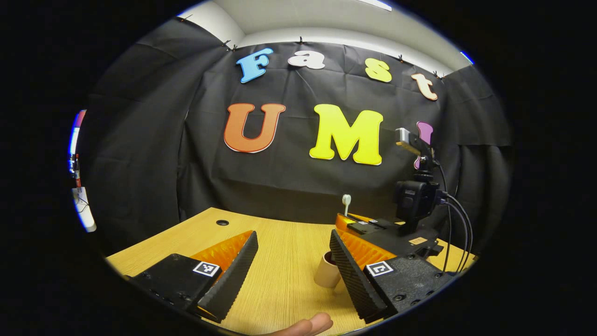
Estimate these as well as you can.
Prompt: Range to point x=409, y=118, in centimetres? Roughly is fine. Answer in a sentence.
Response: The z-distance from the camera to point x=409, y=118 is 60 cm.

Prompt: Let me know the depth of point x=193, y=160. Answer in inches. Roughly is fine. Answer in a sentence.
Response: The distance from the camera to point x=193, y=160 is 24 in.

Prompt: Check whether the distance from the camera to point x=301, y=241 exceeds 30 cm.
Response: yes

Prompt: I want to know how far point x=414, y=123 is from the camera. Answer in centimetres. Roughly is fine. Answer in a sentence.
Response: The estimated depth of point x=414, y=123 from the camera is 60 cm.

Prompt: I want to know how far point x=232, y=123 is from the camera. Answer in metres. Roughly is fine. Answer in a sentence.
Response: Point x=232, y=123 has a depth from the camera of 0.64 m.

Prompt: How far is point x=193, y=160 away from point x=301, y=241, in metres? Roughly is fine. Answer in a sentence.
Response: The distance separating point x=193, y=160 and point x=301, y=241 is roughly 0.64 m.

